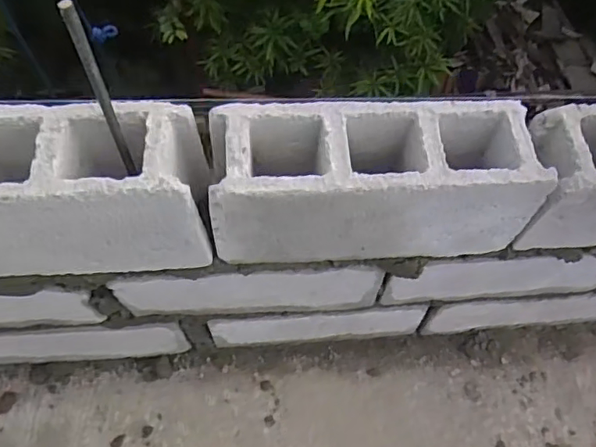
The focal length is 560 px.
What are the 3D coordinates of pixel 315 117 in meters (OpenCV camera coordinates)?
(0.021, -0.122, 0.637)

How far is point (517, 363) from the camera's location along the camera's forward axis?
1113 millimetres

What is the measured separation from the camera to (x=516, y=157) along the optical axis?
0.628 metres

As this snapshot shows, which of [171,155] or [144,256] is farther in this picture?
[144,256]

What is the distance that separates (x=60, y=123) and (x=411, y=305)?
0.617 m

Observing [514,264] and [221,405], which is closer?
[514,264]

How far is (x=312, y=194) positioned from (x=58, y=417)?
0.753m

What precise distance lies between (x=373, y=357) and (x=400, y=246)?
0.459 m

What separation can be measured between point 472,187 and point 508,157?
7.7 centimetres

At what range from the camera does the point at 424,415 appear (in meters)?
1.070

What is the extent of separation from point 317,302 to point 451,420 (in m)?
0.408

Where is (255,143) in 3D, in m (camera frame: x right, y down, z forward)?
(-0.051, -0.098, 0.685)

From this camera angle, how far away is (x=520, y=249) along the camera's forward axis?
0.764 metres

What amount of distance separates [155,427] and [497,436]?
65.1 centimetres

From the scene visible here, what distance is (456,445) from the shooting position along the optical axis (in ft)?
3.434

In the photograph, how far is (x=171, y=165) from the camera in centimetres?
61.0

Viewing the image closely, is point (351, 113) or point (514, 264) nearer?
point (351, 113)

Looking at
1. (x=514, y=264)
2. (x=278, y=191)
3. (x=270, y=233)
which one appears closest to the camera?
(x=278, y=191)

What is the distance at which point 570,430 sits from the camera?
1050 millimetres

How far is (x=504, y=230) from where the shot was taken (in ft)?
2.295

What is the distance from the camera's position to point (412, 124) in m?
0.644

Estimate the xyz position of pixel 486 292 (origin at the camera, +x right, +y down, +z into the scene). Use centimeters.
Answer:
(32.4, 11.8, 92.8)

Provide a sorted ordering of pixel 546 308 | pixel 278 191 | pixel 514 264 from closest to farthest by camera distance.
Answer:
pixel 278 191, pixel 514 264, pixel 546 308
